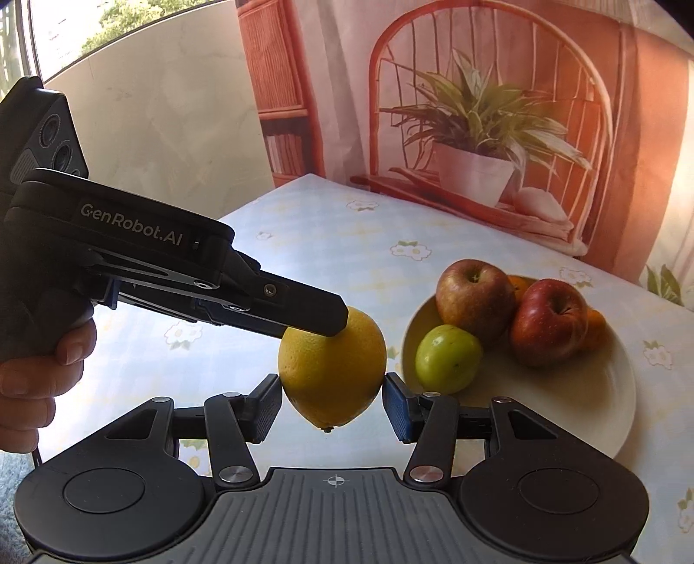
Measured from the camera, the spot at pixel (402, 121) is 48.0cm away.
Seen from the camera, the spot at pixel (208, 126) lies further off than the spot at pixel (477, 155) by about 38.0cm.
The distance separating the spot at pixel (477, 155) and the spot at pixel (132, 200) is roughly 48.9cm.
